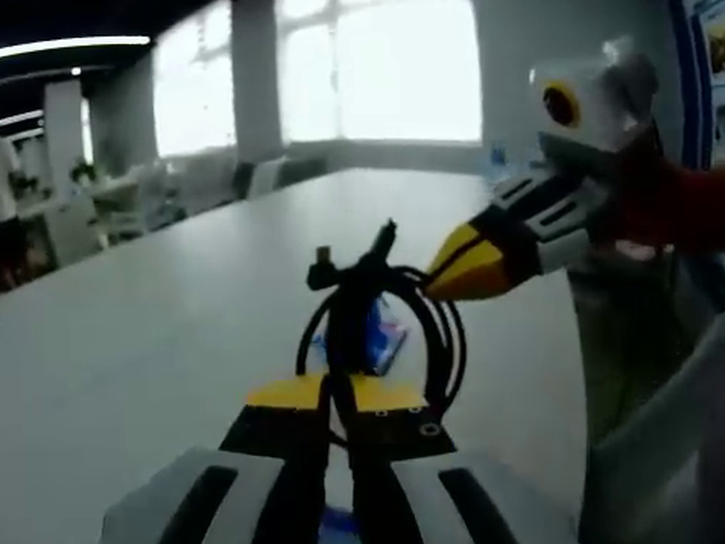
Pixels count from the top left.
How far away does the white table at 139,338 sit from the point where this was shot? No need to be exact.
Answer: about 0.4 m
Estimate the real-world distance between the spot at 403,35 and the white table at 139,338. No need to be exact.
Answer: about 2.5 m
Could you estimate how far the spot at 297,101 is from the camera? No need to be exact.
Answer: about 2.5 m
